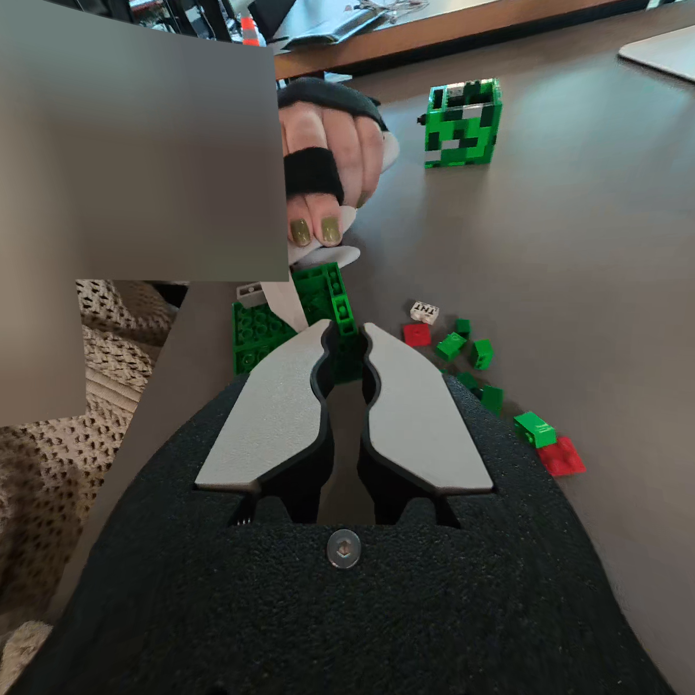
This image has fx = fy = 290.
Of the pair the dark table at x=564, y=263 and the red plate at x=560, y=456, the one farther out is the dark table.
